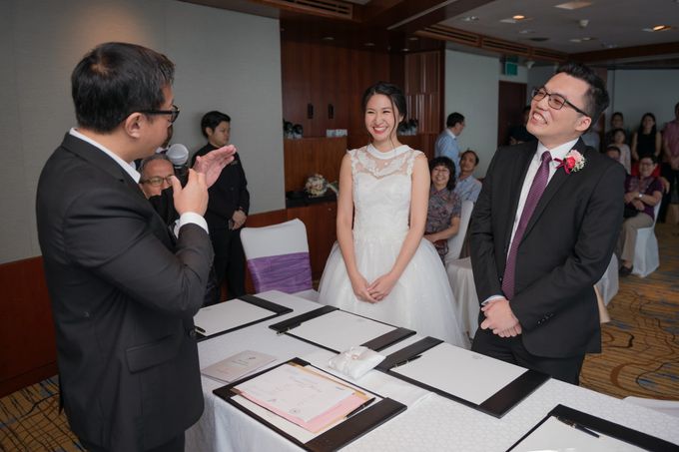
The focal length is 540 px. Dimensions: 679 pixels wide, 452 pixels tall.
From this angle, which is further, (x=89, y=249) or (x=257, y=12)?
(x=257, y=12)

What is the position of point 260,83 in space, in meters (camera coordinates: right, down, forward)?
(-0.75, -1.34, 5.07)

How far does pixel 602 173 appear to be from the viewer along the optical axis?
1807mm

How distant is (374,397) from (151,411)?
0.57m

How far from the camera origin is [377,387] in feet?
5.05

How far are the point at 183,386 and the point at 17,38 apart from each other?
3.03m

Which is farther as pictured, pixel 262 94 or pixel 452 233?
pixel 262 94

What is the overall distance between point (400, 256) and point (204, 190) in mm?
1462

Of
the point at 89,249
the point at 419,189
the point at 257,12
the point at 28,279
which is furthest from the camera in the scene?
the point at 257,12

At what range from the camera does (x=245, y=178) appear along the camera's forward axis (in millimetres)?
4715

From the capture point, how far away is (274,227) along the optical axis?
3.22 meters

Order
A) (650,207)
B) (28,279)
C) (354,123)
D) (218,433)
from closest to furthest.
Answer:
(218,433)
(28,279)
(650,207)
(354,123)

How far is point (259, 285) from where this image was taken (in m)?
3.11

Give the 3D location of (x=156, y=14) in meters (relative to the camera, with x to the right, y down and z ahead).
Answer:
(-1.42, -1.64, 4.19)

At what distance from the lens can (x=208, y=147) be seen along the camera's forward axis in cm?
438

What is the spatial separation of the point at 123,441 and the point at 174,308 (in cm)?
37

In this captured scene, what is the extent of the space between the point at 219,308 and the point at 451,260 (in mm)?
2160

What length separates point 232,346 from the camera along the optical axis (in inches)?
74.7

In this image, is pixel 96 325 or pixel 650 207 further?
pixel 650 207

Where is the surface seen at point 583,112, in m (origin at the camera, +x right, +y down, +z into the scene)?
(0.84, -0.39, 1.85)

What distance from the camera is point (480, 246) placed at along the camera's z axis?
212cm

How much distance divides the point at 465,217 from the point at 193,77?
2505 mm

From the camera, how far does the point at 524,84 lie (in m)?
10.6
